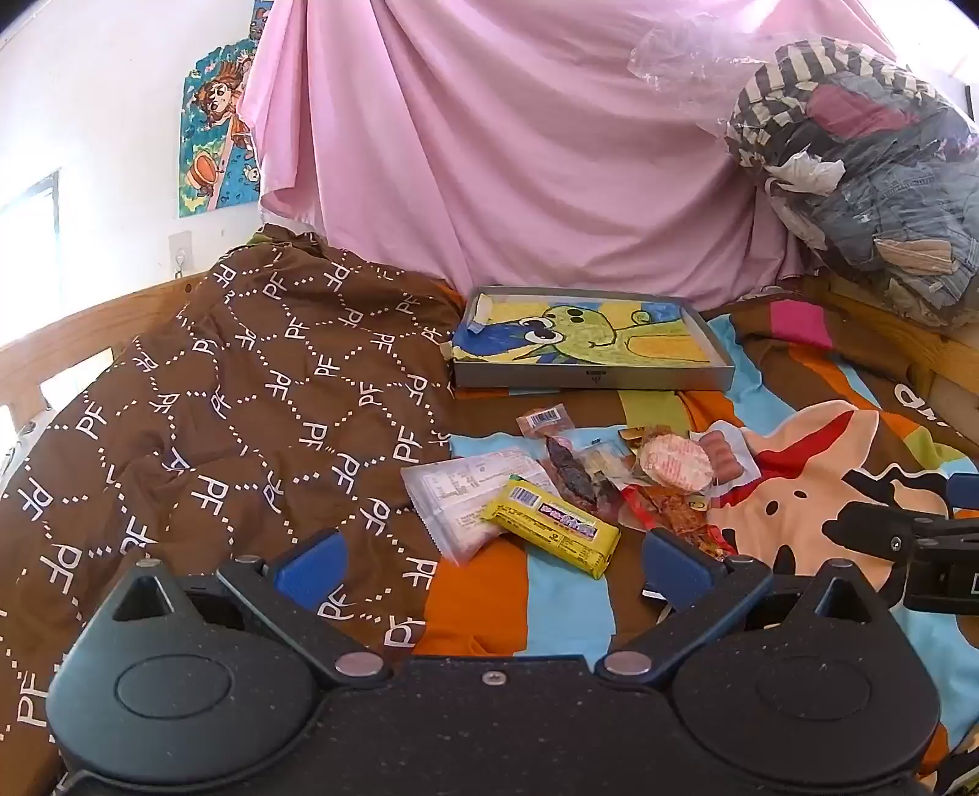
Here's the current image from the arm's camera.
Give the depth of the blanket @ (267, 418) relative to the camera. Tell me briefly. The blanket @ (267, 418) has a depth from the camera of 0.420 m.
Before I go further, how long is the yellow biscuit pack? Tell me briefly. The longest visible dimension of the yellow biscuit pack is 0.107 m.
